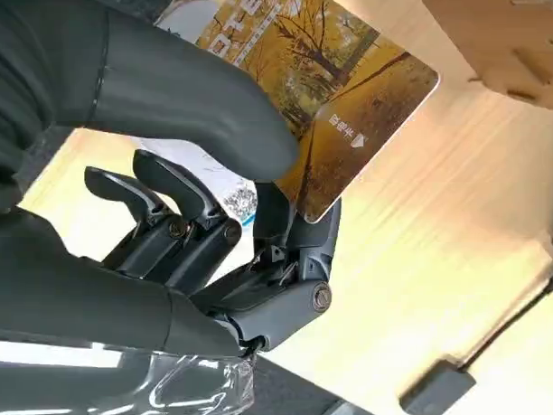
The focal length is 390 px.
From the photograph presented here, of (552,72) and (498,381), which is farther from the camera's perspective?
(498,381)

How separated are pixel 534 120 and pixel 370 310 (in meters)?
0.206

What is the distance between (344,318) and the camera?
1.146 feet

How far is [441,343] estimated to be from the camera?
39.0 cm

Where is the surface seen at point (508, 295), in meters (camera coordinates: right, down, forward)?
(0.231, 0.087, 0.376)

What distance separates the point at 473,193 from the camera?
1.028 feet

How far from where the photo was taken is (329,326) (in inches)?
13.80

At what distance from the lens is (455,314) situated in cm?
37.5

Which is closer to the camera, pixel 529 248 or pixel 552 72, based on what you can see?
pixel 552 72

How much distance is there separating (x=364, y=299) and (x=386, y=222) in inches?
3.04

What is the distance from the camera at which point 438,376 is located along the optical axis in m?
0.394

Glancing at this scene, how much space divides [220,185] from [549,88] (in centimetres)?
19.5

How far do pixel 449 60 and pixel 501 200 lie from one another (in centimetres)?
13.4

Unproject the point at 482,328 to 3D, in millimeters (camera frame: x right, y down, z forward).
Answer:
(214, 125, 392)

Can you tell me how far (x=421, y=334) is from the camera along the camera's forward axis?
1.241 ft

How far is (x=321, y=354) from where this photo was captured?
1.197 feet

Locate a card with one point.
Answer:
[334,90]
